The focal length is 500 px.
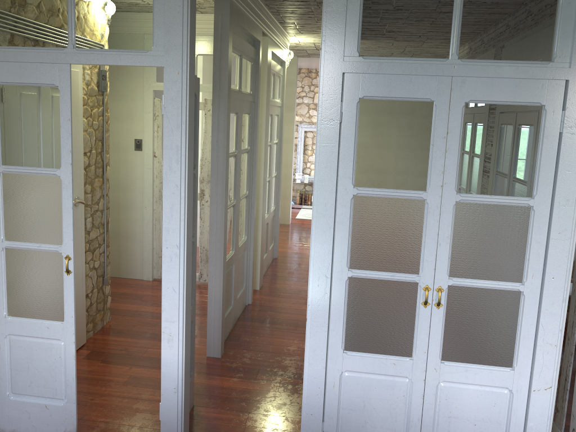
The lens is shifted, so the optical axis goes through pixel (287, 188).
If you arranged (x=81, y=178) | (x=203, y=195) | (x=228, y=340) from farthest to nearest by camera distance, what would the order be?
(x=203, y=195) > (x=228, y=340) > (x=81, y=178)

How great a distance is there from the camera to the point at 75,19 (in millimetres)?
2605

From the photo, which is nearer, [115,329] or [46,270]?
[46,270]

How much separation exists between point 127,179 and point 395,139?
3.98 metres

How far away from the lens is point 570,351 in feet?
9.69

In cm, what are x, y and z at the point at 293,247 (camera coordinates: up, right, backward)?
(-90, 9, -752)

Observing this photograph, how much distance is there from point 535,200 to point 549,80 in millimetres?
567

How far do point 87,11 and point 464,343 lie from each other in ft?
8.53

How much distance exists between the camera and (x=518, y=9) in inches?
91.1

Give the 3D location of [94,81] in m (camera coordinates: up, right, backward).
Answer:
(0.88, -1.59, -4.09)

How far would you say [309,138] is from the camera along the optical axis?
1092cm

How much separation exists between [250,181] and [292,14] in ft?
5.75

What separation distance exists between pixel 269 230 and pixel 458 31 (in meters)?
4.36

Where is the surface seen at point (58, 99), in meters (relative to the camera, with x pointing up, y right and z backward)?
(0.47, -1.24, -2.68)

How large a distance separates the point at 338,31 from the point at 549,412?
2195mm

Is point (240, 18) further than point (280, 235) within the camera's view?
No

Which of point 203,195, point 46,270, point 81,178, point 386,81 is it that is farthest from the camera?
point 203,195

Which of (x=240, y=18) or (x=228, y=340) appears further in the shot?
(x=228, y=340)

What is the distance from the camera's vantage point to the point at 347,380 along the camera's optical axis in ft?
8.76

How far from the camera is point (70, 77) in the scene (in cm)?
264

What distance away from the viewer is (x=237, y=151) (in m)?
4.35

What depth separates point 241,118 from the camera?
440cm

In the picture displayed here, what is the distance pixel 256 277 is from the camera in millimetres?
5627
